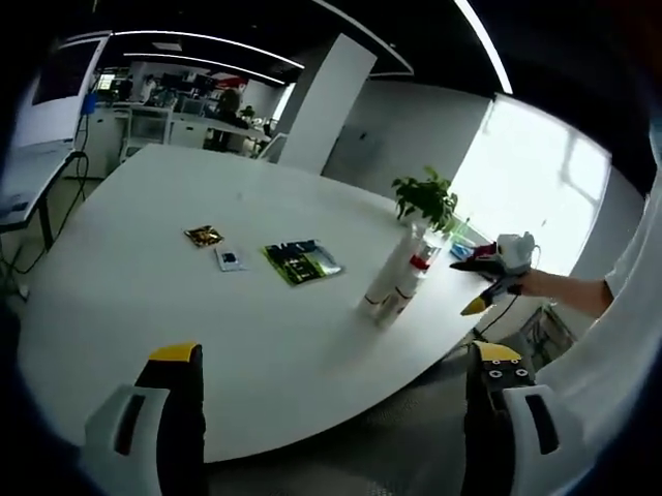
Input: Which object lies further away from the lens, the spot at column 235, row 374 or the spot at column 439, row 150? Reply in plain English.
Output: The spot at column 439, row 150 is more distant.
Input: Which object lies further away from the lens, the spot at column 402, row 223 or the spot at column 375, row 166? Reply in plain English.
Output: The spot at column 375, row 166 is more distant.
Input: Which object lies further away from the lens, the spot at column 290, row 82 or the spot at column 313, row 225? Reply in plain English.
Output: The spot at column 290, row 82 is more distant.
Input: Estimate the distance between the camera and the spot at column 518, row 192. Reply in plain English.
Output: Depth: 1.70 meters.
